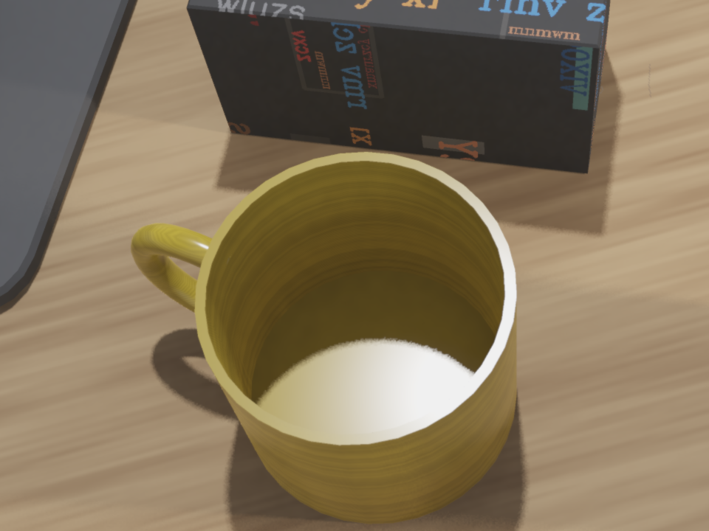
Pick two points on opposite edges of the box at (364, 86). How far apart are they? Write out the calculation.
True span ≈ 13.6 cm
Edge pixels: (214, 86), (600, 86)
Apparent span = 600 - 214 = 386 px
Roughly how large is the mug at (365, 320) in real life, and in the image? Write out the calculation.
True span ≈ 11.8 cm
Edge pixels: (274, 177), (471, 487)
Apparent span = sqrt((471 - 274)^2 + (487 - 177)^2) = 367 px
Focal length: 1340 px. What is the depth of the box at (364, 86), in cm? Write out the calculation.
Distance = focal length * true span / apparent span = 1340 * 13.6 / 386 = 47.2 cm
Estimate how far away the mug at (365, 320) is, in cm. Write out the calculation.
Distance = focal length * true span / apparent span = 1340 * 11.8 / 367 = 43.1 cm
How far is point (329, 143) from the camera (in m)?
0.496
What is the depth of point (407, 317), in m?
0.458
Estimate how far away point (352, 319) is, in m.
0.460
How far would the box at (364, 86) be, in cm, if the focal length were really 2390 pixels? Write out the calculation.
Distance = focal length * true span / apparent span = 2390 * 13.6 / 386 = 84.2 cm
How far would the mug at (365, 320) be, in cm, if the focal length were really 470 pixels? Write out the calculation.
Distance = focal length * true span / apparent span = 470 * 11.8 / 367 = 15.1 cm
